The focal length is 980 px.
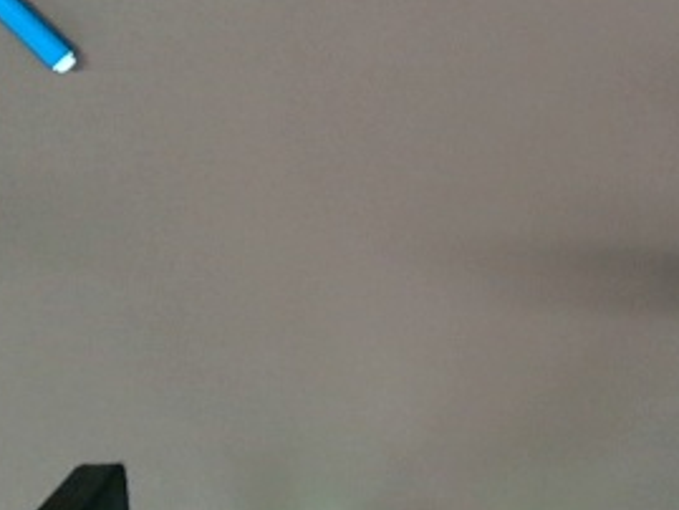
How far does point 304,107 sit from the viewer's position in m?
0.603

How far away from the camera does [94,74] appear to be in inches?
24.02

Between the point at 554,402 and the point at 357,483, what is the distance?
15.3cm

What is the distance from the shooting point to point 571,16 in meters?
0.557

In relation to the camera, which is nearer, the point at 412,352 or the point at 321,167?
the point at 321,167

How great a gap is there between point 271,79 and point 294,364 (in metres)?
0.199

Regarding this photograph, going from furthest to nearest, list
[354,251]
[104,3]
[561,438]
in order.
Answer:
[561,438]
[354,251]
[104,3]

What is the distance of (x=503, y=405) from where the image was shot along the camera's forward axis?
0.681m

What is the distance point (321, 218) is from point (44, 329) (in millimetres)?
204

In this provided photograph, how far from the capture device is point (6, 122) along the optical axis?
63.0 centimetres

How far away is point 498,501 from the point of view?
71.6 centimetres

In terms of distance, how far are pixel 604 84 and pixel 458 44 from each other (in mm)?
93

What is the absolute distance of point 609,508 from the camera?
709mm

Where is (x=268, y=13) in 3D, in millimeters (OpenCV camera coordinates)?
(-41, -143, 580)

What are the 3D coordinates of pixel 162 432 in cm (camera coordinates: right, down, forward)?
(-11.9, 12.1, 72.0)

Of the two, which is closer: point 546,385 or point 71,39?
point 71,39

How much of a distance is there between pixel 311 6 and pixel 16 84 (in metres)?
0.187

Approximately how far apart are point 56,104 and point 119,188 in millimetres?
64

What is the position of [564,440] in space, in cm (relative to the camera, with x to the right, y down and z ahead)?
(15.8, 13.0, 68.8)

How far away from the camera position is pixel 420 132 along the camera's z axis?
0.601 meters

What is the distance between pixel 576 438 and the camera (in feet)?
2.251

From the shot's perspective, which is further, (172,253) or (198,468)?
(198,468)

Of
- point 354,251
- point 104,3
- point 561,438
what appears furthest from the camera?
point 561,438
